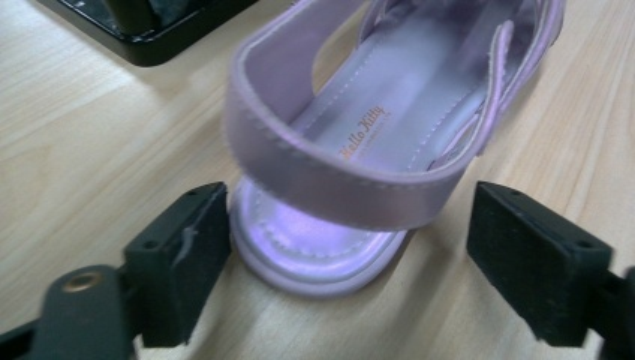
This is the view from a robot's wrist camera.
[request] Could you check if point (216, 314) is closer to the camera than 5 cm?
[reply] no
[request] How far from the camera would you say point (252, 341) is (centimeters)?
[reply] Estimated at 9.3 cm.
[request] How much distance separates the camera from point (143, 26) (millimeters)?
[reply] It's 140 mm away.
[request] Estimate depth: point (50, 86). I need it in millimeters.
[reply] That's 143 mm.
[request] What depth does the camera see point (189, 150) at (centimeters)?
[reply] Roughly 12.8 cm from the viewpoint.
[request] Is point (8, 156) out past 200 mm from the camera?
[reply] no
